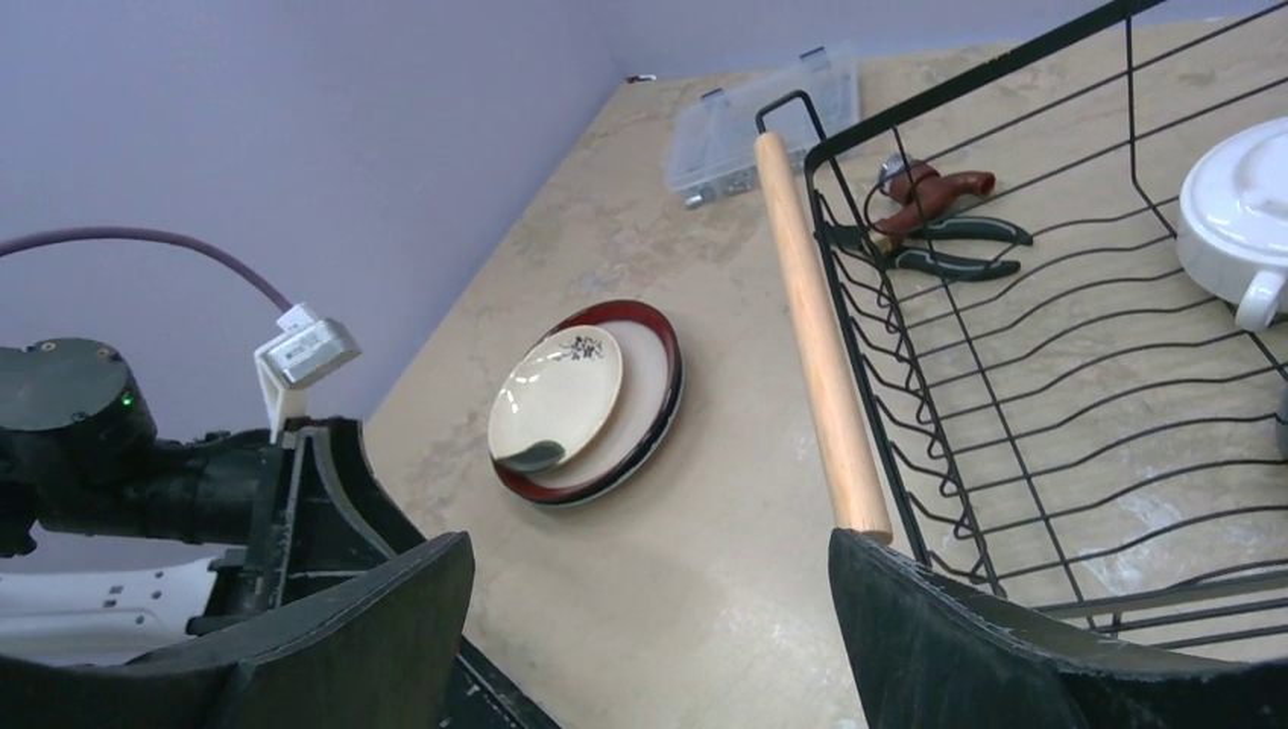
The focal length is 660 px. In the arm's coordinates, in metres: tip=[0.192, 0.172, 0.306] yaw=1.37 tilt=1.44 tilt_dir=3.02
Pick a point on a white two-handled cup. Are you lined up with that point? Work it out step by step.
White two-handled cup: at (1232, 231)
Going straight down, the gripper lands: below the image
Error right in the image ≈ 0.224 m
Error up in the image ≈ 0.207 m
Image right, in the arm's axes = (cos(yaw), sin(yaw)) = (cos(1.37), sin(1.37)) = (0.199, 0.980)
Image up, in the arm's axes = (-sin(yaw), cos(yaw)) = (-0.980, 0.199)
Move = error right * image right + error up * image up = 0.224 * (0.199, 0.980) + 0.207 * (-0.980, 0.199) = (-0.158, 0.261) m
Goal = tip + move = (0.192, 0.172) + (-0.158, 0.261) = (0.034, 0.433) m
Length of the move = sqrt((-0.158)^2 + 0.261^2) = 0.305 m
Lined up (within 0.02 m)? 0.305 >= 0.02, so no
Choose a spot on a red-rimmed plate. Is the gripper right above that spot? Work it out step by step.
Red-rimmed plate: at (593, 474)
Going straight down, the gripper lands: below the image
Error right in the image ≈ -0.209 m
Error up in the image ≈ 0.215 m
Image right, in the arm's axes = (cos(yaw), sin(yaw)) = (cos(1.37), sin(1.37)) = (0.199, 0.980)
Image up, in the arm's axes = (-sin(yaw), cos(yaw)) = (-0.980, 0.199)
Move = error right * image right + error up * image up = -0.209 * (0.199, 0.980) + 0.215 * (-0.980, 0.199) = (-0.252, -0.162) m
Goal = tip + move = (0.192, 0.172) + (-0.252, -0.162) = (-0.060, 0.010) m
Length of the move = sqrt((-0.252)^2 + (-0.162)^2) = 0.300 m
Lined up (within 0.02 m)? 0.300 >= 0.02, so no
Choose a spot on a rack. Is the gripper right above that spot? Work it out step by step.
Rack: at (1067, 386)
Going straight down, the gripper lands: below the image
Error right in the image ≈ 0.132 m
Error up in the image ≈ 0.187 m
Image right, in the arm's axes = (cos(yaw), sin(yaw)) = (cos(1.37), sin(1.37)) = (0.199, 0.980)
Image up, in the arm's axes = (-sin(yaw), cos(yaw)) = (-0.980, 0.199)
Move = error right * image right + error up * image up = 0.132 * (0.199, 0.980) + 0.187 * (-0.980, 0.199) = (-0.157, 0.167) m
Goal = tip + move = (0.192, 0.172) + (-0.157, 0.167) = (0.035, 0.339) m
Length of the move = sqrt((-0.157)^2 + 0.167^2) = 0.229 m
Lined up (within 0.02 m)? 0.229 >= 0.02, so no
